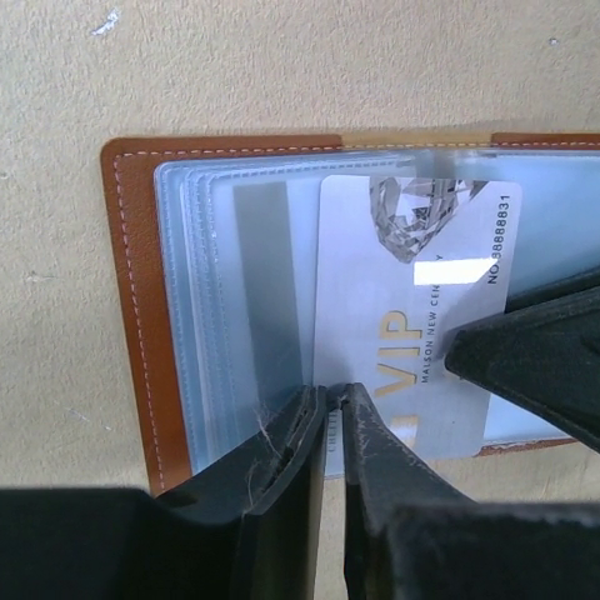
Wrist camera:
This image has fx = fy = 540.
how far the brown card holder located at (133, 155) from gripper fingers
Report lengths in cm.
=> 7.9 centimetres
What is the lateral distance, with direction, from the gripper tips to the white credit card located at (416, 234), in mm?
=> 23 millimetres to the right
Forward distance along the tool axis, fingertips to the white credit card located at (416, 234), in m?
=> 0.028 metres
